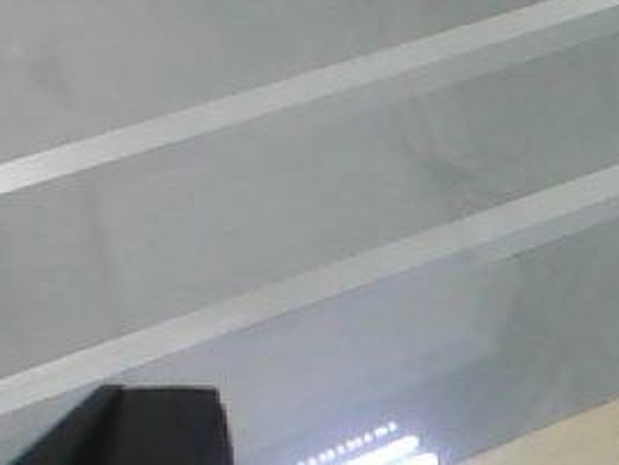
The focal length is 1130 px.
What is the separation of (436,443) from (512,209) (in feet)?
0.326

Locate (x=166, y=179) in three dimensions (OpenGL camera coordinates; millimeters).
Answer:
(-40, 15, -321)

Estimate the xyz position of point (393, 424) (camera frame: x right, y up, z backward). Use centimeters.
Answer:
(2.9, -6.7, -39.7)

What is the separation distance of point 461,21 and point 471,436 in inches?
6.52

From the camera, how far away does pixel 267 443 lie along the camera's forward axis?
385 millimetres

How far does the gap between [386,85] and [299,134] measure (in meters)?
0.029

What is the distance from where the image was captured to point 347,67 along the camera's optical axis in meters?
0.315

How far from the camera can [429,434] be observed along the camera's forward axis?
0.406 m

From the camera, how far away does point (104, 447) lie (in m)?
0.107

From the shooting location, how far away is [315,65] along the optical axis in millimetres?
312

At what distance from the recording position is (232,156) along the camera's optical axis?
321mm

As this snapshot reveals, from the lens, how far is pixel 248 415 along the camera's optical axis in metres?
0.376

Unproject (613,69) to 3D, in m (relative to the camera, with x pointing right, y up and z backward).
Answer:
(0.094, 0.050, -0.343)

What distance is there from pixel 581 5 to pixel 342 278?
11.1 cm

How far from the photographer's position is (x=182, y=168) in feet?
1.048

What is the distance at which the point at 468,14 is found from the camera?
1.039 ft

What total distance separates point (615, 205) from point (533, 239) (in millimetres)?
30
